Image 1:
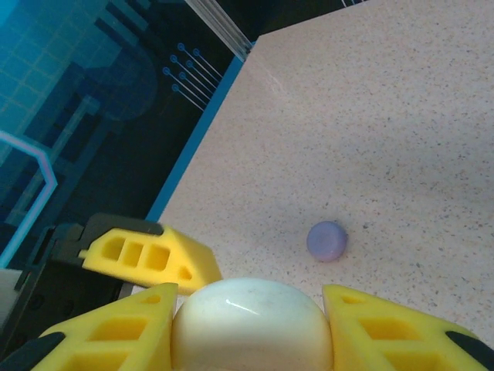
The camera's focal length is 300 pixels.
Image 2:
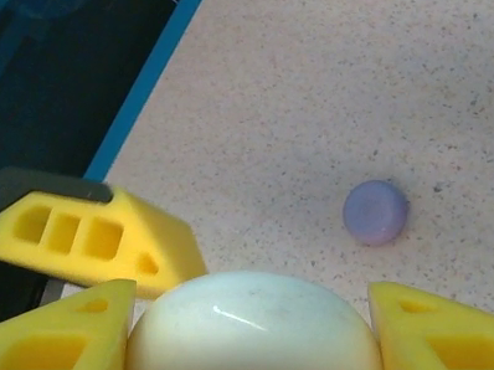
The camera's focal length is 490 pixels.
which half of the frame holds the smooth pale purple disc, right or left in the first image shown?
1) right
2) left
1
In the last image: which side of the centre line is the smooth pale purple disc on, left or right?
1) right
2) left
1
